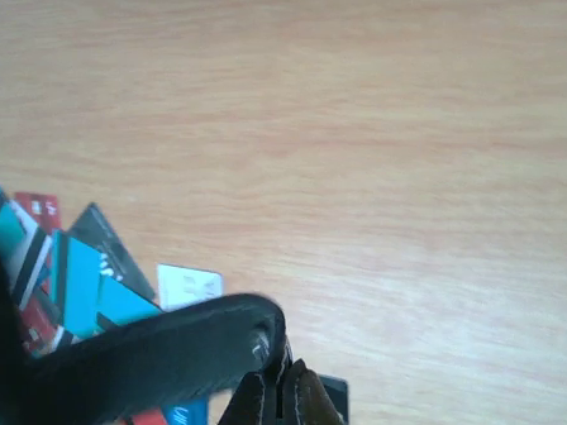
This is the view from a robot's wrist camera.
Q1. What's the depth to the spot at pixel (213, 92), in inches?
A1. 11.5 in

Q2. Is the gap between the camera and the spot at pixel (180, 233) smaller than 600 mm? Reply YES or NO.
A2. YES

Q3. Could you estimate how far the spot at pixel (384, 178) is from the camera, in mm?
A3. 255 mm

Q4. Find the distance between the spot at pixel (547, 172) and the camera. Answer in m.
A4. 0.220 m

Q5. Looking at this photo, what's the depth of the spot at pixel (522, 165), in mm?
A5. 224 mm

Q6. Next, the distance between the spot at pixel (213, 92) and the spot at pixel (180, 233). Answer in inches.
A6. 3.7 in

